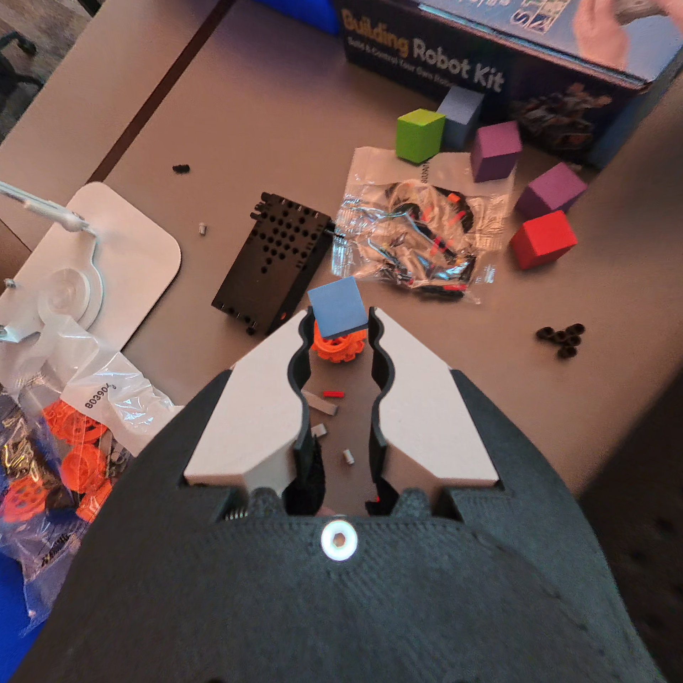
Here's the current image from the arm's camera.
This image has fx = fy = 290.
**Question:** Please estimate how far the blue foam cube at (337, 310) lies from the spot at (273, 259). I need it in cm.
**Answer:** 10.9 cm.

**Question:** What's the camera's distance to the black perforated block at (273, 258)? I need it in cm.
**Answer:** 22.5 cm.

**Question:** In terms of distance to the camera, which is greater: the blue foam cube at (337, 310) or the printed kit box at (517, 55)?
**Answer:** The printed kit box.

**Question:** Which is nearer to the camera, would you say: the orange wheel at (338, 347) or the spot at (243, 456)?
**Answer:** The spot at (243, 456).

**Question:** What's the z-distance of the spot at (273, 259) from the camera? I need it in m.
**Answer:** 0.225 m.

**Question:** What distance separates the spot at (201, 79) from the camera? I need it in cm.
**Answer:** 29.9 cm.

